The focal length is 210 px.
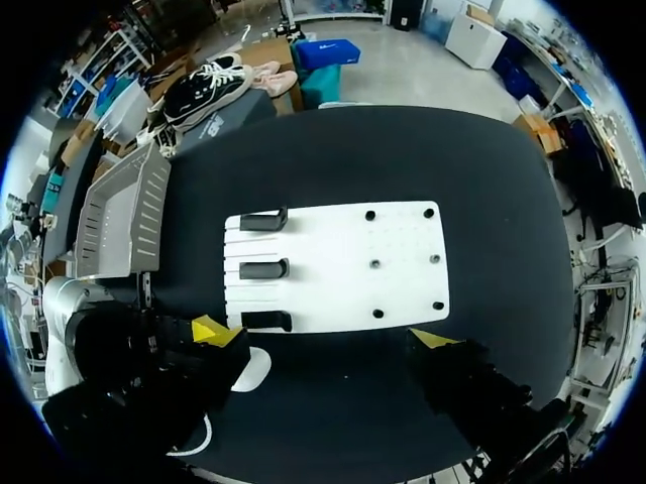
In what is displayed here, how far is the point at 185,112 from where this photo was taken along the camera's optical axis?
0.405 m

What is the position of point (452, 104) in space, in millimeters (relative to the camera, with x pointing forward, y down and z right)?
(1136, -1158, 970)

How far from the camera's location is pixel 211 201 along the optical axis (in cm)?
29.7

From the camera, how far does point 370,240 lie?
0.261 metres

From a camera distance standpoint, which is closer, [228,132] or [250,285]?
[250,285]

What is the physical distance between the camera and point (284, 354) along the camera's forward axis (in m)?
0.256

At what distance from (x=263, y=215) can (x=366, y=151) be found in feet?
0.574

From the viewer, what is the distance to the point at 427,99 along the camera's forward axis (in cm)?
115.1

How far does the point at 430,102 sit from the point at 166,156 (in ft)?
5.434

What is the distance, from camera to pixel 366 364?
0.810 feet

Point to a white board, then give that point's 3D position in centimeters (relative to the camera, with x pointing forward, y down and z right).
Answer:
[343, 236], at (26.4, -2.1, 2.0)

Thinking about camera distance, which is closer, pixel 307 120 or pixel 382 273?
pixel 382 273

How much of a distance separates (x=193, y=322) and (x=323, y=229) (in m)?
0.186

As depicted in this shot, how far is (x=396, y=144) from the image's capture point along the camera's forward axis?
28.6 centimetres

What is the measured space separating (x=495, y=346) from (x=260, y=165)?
46.3cm

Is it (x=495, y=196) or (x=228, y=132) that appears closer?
(x=495, y=196)

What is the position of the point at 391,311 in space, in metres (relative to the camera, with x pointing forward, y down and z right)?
(0.248, 0.071, 0.078)

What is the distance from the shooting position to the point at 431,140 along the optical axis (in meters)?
0.284
